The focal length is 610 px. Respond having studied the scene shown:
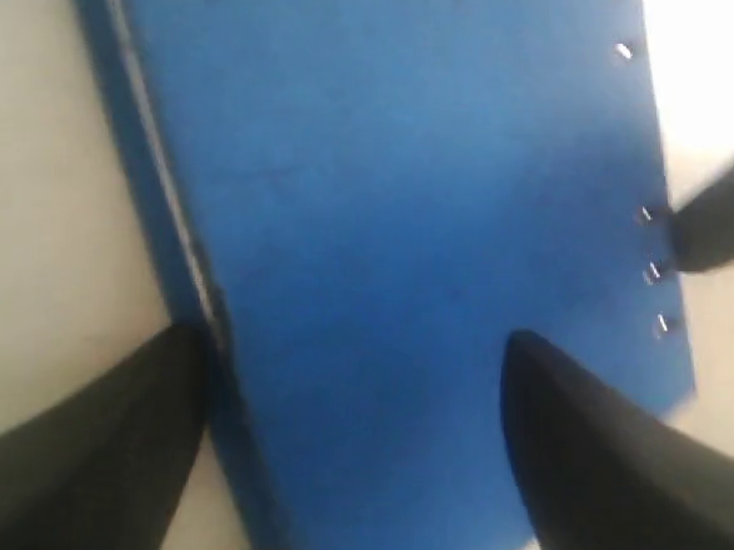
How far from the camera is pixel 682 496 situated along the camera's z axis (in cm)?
6.6

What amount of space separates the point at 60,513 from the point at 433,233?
0.10 m

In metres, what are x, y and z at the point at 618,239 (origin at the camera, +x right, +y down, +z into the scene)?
(0.077, -0.011, 0.190)

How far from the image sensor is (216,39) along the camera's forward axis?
108 millimetres

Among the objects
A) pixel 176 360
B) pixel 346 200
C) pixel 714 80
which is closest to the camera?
pixel 176 360

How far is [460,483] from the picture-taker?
0.15 meters

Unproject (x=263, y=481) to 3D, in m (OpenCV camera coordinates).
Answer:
(-0.020, 0.039, 0.121)

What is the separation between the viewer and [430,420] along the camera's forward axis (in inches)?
5.64

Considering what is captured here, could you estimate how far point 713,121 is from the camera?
0.842 ft

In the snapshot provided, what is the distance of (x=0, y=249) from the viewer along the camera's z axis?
11.0cm

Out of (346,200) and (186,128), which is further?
(346,200)

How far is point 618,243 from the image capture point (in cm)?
19.0

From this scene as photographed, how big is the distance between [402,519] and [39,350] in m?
0.08

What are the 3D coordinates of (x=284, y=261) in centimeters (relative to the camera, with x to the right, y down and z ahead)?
(-1.6, -0.3, 11.8)

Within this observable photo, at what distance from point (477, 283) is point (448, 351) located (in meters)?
0.02

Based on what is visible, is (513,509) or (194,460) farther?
(513,509)

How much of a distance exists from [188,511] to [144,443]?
42 millimetres

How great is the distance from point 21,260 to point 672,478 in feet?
0.35

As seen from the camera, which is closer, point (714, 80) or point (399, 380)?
point (399, 380)

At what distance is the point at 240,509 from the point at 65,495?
7.1 cm

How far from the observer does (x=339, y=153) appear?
12.4 centimetres

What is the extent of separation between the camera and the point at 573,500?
9.2 cm

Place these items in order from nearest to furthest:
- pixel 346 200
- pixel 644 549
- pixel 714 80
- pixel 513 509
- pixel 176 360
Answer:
pixel 644 549 < pixel 176 360 < pixel 346 200 < pixel 513 509 < pixel 714 80
